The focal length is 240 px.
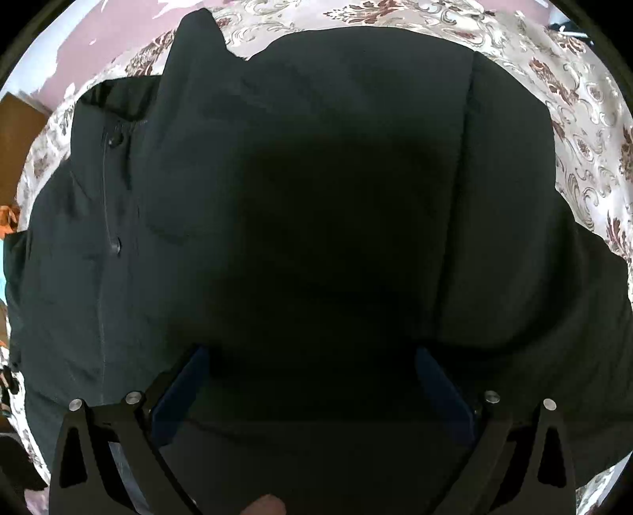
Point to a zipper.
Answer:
(109, 190)

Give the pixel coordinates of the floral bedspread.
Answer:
(586,119)

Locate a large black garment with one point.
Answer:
(317, 190)

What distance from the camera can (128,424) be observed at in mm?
52

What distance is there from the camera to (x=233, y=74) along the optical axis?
0.353ft

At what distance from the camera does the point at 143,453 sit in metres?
0.043
